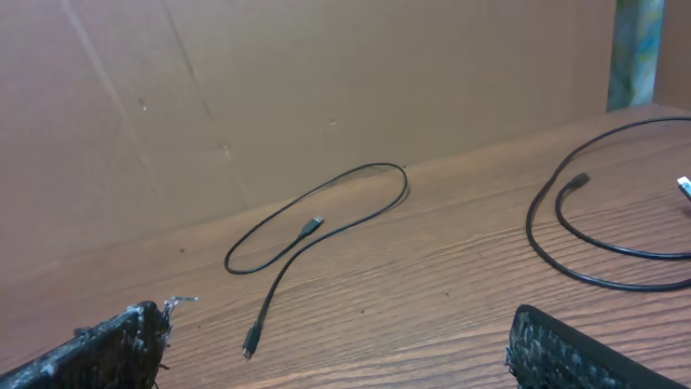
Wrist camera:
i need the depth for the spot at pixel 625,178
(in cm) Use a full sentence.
The spot at pixel 625,178 has a depth from the camera of 42.8 cm.

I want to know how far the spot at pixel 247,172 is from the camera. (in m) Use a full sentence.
The distance between the lens and the spot at pixel 247,172 is 0.629 m.

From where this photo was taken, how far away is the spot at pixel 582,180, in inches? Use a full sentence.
The estimated depth of the spot at pixel 582,180 from the camera is 17.3 in.

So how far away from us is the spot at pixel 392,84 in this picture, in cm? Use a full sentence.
The camera is separated from the spot at pixel 392,84 by 57.7 cm.

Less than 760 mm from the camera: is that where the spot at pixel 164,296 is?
Yes.

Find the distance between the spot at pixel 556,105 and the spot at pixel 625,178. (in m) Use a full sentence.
Measured in 3D, the distance from the spot at pixel 556,105 to the spot at pixel 625,178 is 0.219 m.

